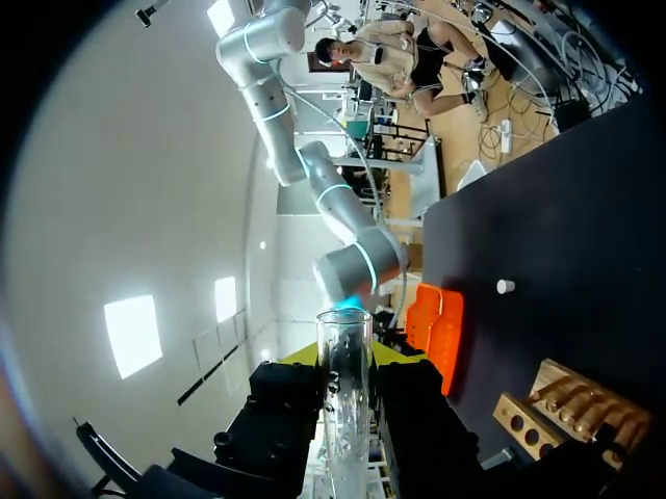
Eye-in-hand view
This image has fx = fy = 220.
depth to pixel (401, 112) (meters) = 3.11
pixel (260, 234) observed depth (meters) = 4.22
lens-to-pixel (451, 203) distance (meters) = 0.50
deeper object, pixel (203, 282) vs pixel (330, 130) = pixel (330, 130)
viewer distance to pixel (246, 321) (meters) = 3.61
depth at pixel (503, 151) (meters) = 1.01
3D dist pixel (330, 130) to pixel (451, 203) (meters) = 5.72
